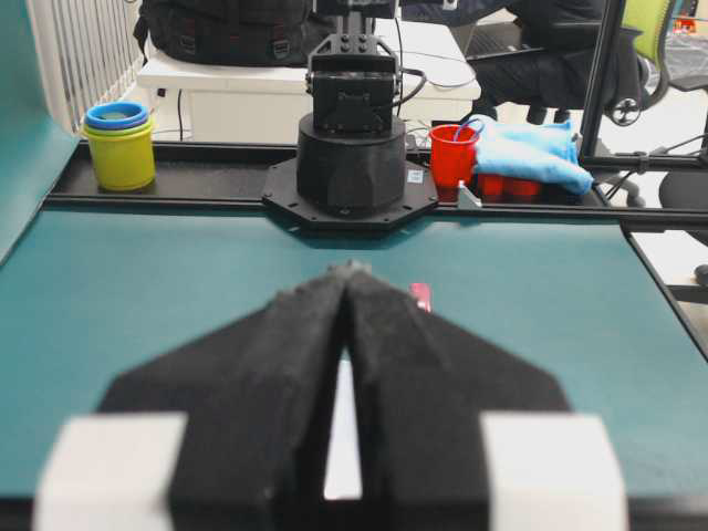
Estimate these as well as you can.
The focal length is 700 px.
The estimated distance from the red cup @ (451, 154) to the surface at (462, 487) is 0.818 m.
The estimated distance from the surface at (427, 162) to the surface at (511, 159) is 0.126 m.
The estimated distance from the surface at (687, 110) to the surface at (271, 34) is 2.672 m.
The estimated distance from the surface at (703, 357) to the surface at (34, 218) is 0.694 m.
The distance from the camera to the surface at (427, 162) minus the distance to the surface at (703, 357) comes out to 0.334 m.
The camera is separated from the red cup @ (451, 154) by 0.849 m.
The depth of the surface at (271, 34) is 1.309 m.
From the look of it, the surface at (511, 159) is 0.849 m from the camera.
